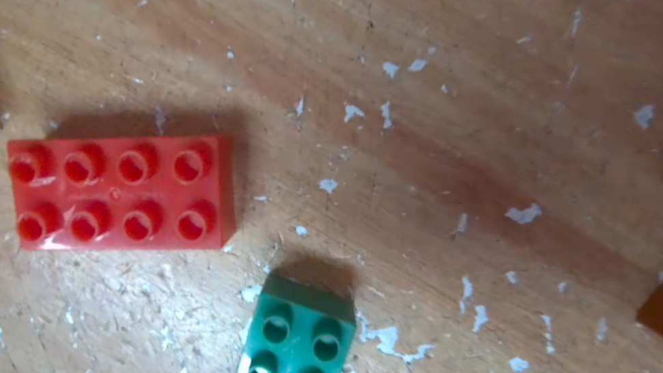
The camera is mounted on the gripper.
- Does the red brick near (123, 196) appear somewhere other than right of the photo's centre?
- yes
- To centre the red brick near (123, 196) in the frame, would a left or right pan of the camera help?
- left
